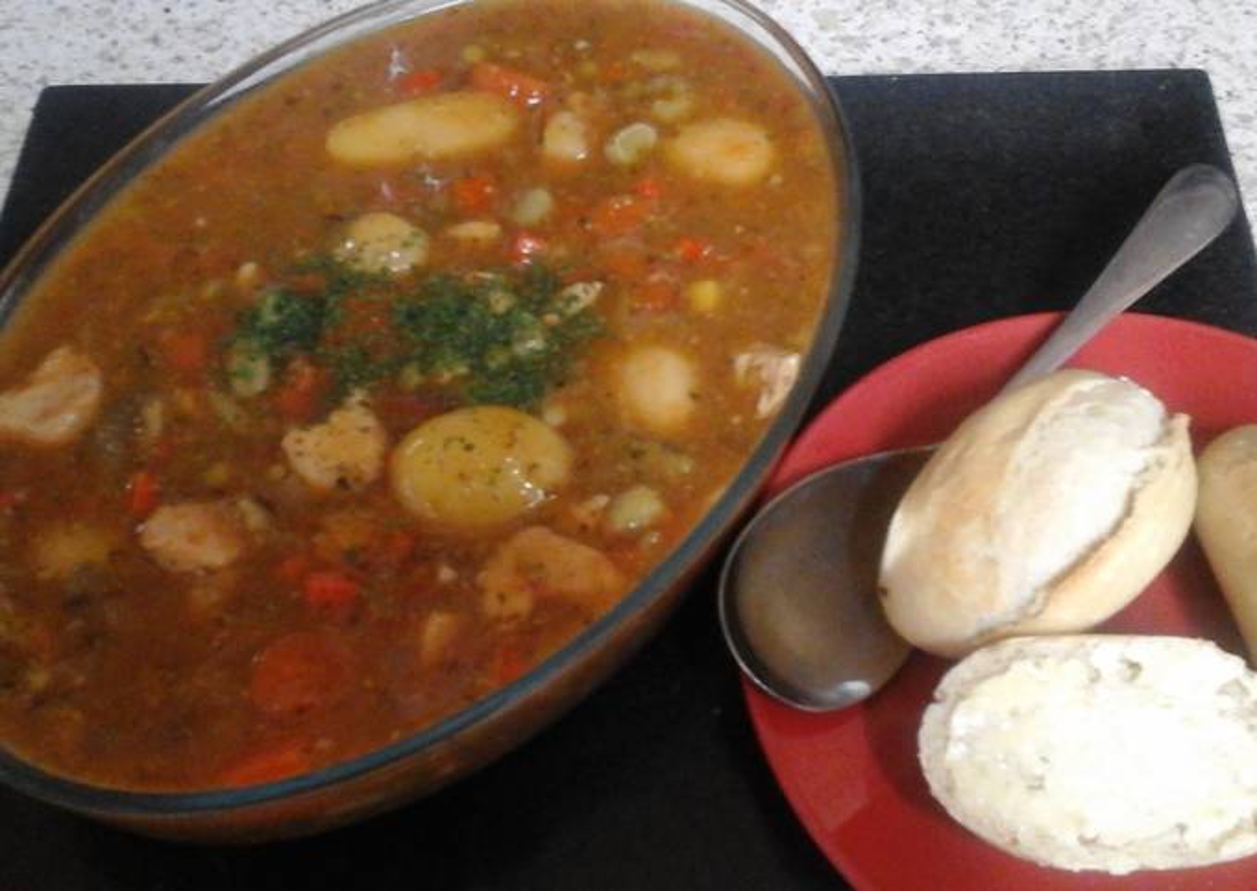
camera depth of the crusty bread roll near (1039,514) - 57.8 cm
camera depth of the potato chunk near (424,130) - 70.4 cm
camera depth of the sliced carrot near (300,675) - 59.6 cm
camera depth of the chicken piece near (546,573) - 60.4 cm
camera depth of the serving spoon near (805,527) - 63.6 cm
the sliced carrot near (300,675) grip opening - 3.0 cm
